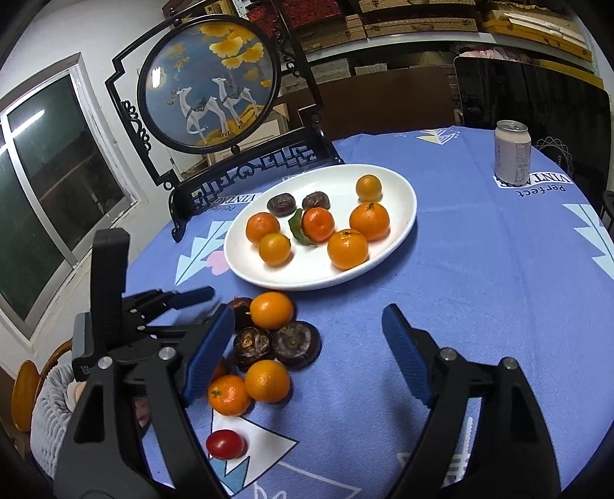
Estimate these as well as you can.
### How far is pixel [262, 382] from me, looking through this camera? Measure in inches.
6.0in

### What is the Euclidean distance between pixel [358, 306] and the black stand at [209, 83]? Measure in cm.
46.5cm

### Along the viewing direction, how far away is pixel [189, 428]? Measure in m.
0.043m

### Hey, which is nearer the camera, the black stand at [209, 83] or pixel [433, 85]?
the black stand at [209, 83]

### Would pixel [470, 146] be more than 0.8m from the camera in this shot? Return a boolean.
false

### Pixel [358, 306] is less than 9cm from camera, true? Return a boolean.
false

